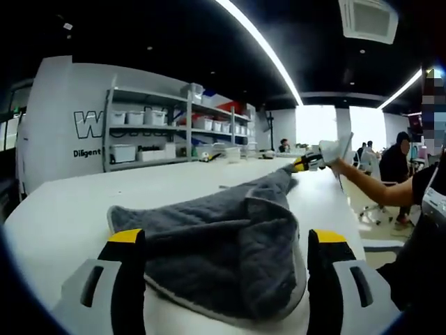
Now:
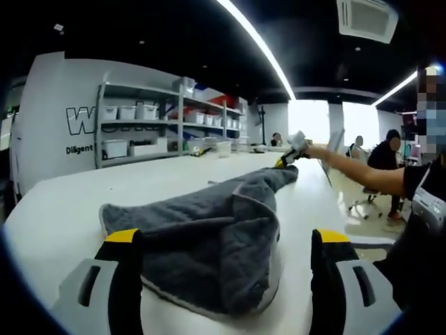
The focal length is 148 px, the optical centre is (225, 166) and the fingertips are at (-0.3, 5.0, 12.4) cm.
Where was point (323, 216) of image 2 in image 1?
[336, 219]
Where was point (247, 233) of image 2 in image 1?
[266, 234]
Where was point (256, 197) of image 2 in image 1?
[271, 199]
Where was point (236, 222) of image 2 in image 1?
[253, 224]
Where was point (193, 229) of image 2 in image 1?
[208, 232]
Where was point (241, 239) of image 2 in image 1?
[260, 240]
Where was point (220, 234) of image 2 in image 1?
[237, 236]
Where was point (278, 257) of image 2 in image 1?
[301, 257]
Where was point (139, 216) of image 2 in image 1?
[150, 219]
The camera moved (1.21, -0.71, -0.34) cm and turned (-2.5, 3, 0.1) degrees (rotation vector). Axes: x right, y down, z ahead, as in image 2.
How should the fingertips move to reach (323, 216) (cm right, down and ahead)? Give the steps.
In image 1: (336, 219)
Lens distortion: too large to triangulate
Depth by eye ≈ 23.7 cm
Right of the camera ≈ 19.5 cm
Down from the camera ≈ 9.8 cm
Offset = (right, down, depth) - fingertips = (19.5, 9.8, 23.7) - (-0.3, 5.0, 12.4) = (19.8, 4.8, 11.3) cm
If I closed now, would that point be between the fingertips? no
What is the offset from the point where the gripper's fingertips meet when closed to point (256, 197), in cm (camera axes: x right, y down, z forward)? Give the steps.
In image 1: (271, 199)
Lens distortion: small
With the camera's turn undone = (271, 199) rotated by (2.5, -3, -0.1) degrees = (262, 192)
Disparity in x = 262 - 256 = 6 px, too small to triangulate
Depth by eye ≈ 29.1 cm
Right of the camera = (x - centre x) * depth / focal length = (256 - 225) * 29.1 / 148 = 6.1 cm
Down from the camera = (y - centre y) * depth / focal length = (197 - 166) * 29.1 / 148 = 6.1 cm
Offset = (right, down, depth) - fingertips = (6.1, 6.1, 29.1) - (-0.3, 5.0, 12.4) = (6.4, 1.1, 16.7) cm
If I closed now, would that point be between the fingertips? no
